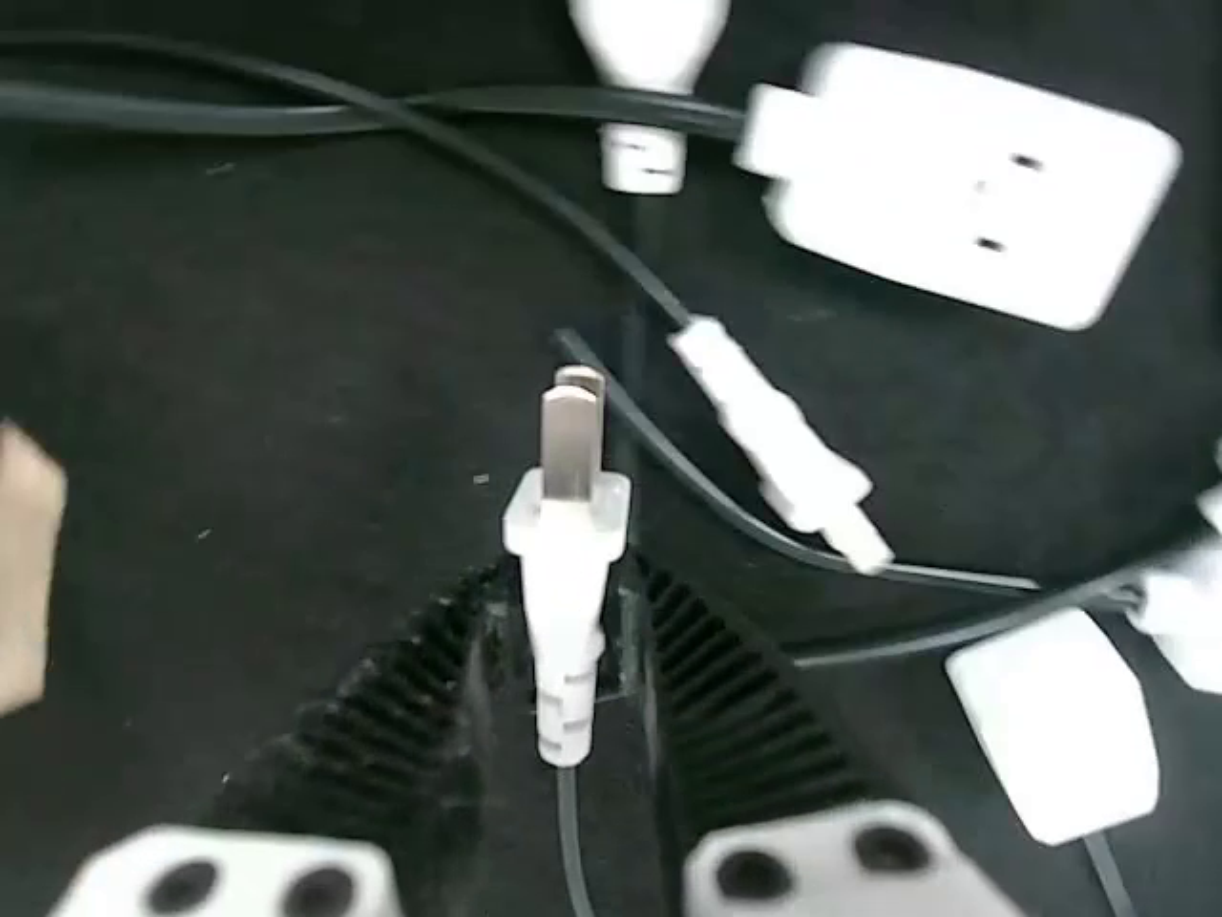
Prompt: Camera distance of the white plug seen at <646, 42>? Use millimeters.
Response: 130 mm.

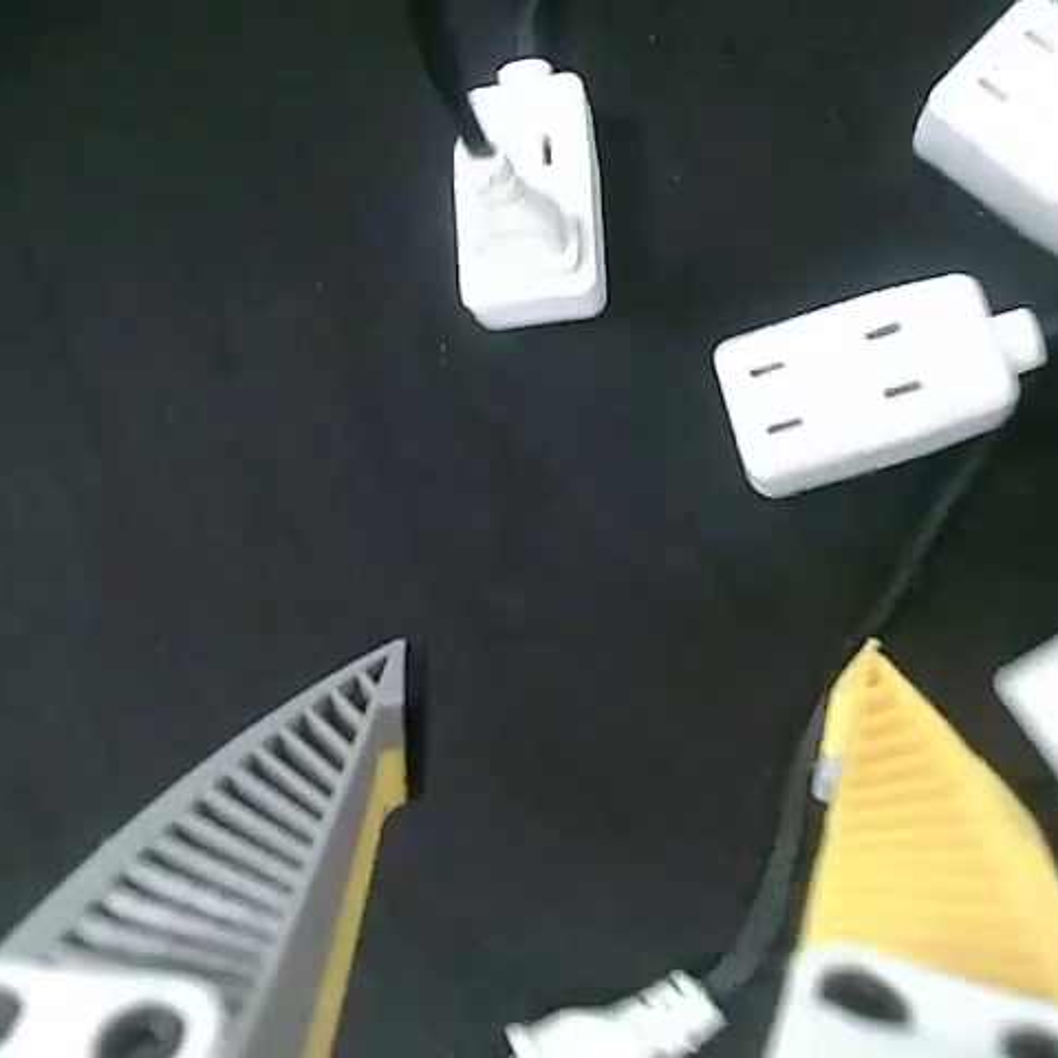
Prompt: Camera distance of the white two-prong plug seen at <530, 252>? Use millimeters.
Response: 207 mm.

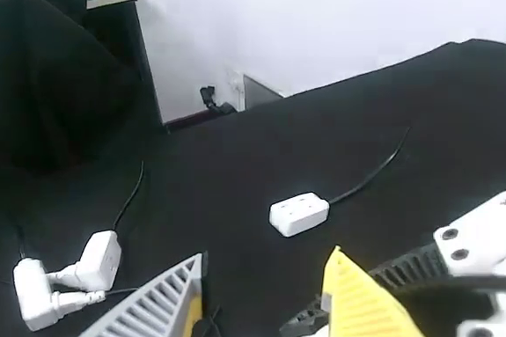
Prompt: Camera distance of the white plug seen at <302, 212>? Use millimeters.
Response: 357 mm.

